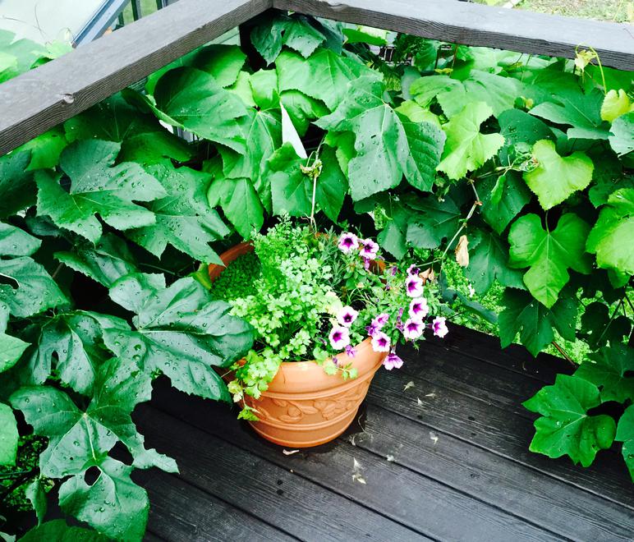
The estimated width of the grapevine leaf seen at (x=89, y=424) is 20 centimeters.
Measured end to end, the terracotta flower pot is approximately 44 centimeters.
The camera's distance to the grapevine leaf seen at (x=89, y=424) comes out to 157 centimeters.
